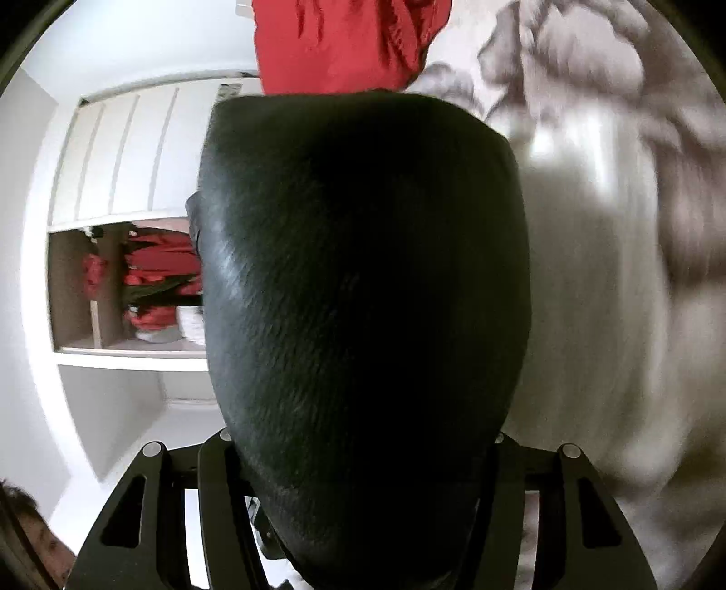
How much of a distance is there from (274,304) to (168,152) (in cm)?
164.9

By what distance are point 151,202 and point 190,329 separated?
94.3cm

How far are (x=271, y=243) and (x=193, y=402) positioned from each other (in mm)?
3732

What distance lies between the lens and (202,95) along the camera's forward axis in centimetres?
101.3

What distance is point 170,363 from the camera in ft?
4.823

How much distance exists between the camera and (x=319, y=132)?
4.8 cm

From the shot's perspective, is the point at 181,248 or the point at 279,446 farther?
the point at 181,248

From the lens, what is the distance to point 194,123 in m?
1.062

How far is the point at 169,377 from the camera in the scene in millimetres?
2743

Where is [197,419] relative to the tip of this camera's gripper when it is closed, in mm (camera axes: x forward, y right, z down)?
(2612, -1966, 1251)

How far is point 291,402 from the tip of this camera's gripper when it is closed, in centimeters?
7.8

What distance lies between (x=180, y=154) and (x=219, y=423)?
2.826m

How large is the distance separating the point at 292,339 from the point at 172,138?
168.7 centimetres

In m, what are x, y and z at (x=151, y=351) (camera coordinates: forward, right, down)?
(1.466, -1.400, 0.269)

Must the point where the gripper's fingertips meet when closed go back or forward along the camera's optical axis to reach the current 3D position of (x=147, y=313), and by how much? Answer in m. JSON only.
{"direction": "forward", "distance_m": 1.390}

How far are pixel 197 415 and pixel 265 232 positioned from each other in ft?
11.938

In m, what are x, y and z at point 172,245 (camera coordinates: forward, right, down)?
(1.348, -1.121, -0.382)

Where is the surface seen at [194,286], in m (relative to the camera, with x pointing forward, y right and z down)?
(1.562, -1.074, -0.154)

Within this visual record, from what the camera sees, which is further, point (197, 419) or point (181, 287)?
point (197, 419)

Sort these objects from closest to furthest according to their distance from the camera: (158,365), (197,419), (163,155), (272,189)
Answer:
(272,189) < (163,155) < (158,365) < (197,419)

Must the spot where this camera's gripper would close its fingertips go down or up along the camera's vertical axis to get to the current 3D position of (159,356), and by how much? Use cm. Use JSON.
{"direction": "down", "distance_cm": 25.8}

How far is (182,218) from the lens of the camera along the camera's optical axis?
115.3cm

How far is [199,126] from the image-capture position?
107.8 cm

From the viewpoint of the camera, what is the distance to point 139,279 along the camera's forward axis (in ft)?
4.563

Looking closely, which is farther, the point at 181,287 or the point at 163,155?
the point at 181,287

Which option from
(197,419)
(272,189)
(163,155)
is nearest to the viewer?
(272,189)

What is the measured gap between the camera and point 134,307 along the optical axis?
1449mm
